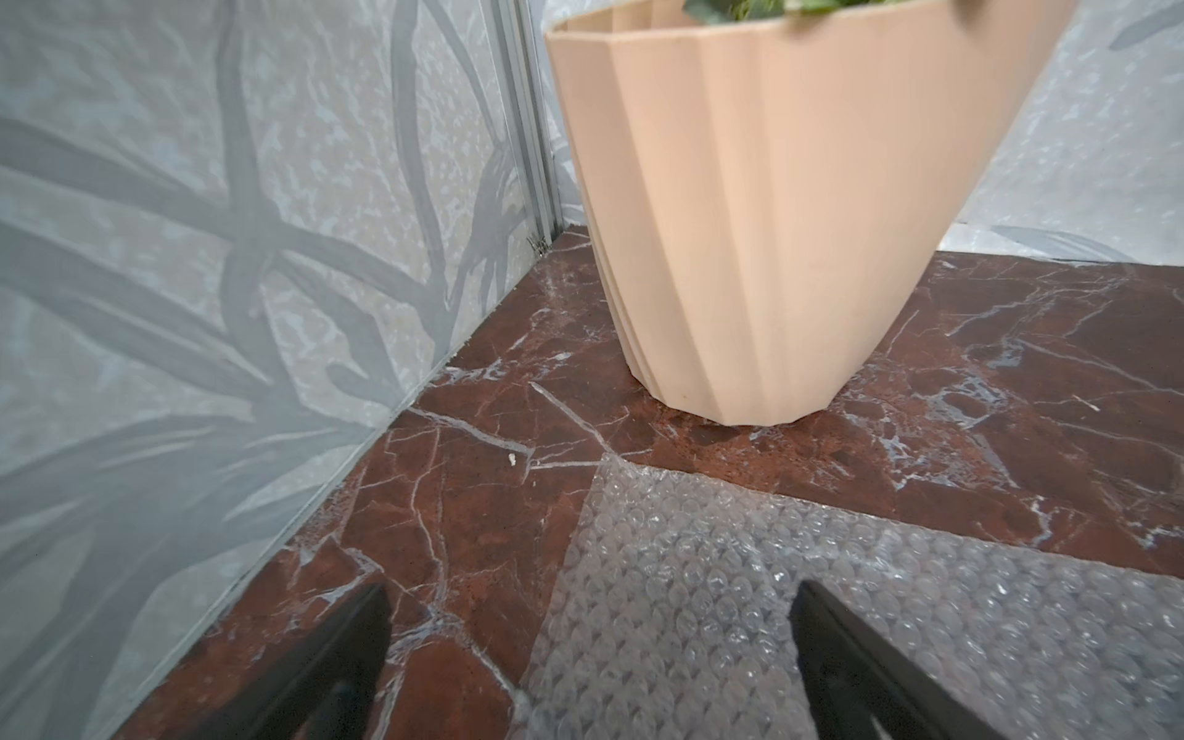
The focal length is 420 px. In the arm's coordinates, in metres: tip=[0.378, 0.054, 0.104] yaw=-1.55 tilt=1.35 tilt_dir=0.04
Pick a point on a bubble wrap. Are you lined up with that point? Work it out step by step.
Bubble wrap: at (1042, 636)
Where the gripper would land, going straight down: (617, 718)
Gap right in the picture ≈ 0.166 m
Gap up in the picture ≈ 0.019 m
Picture right, in the arm's axes = (cos(yaw), sin(yaw)) = (cos(-1.55), sin(-1.55)) = (0.021, -1.000)
Picture up, in the arm's axes = (-sin(yaw), cos(yaw)) = (1.000, 0.021)
Move = gap right × picture right + gap up × picture up = 0.166 × (0.021, -1.000) + 0.019 × (1.000, 0.021) = (0.022, -0.166) m
New position = tip + move = (0.378, 0.054) + (0.022, -0.166) = (0.400, -0.112) m
Length of the move = √(0.022² + (-0.166)²) = 0.167 m
Lined up (within 0.02 m)? 0.167 ≥ 0.02, so no
